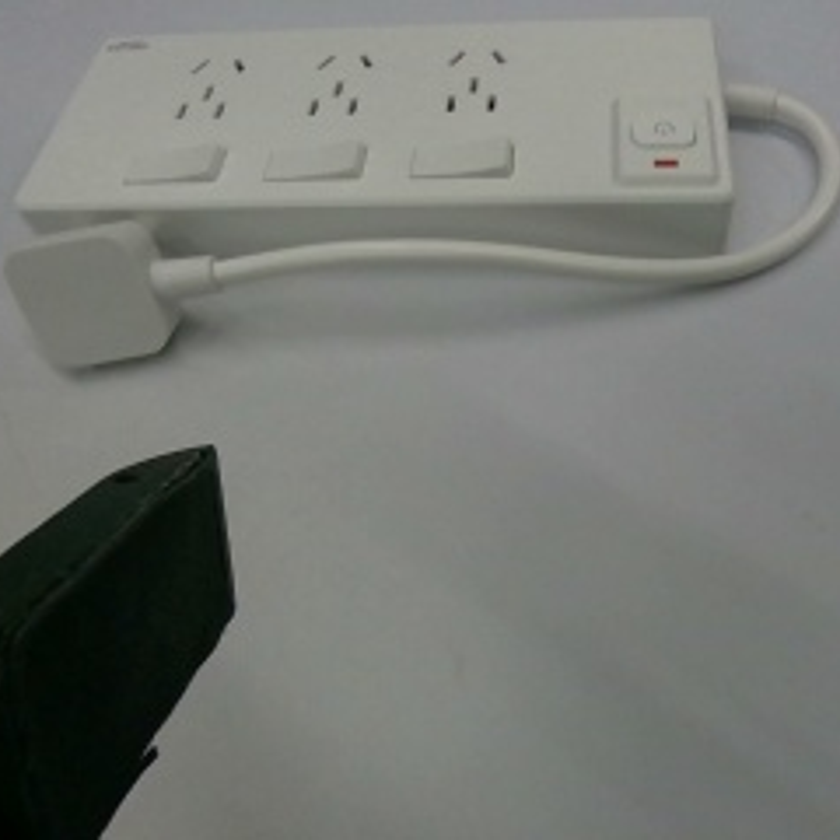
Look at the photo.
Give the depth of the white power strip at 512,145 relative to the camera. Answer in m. ~0.222 m.
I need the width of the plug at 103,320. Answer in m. ~0.037 m.
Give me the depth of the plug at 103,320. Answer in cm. ~20.9 cm.
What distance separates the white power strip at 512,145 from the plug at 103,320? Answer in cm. ~12.5 cm.
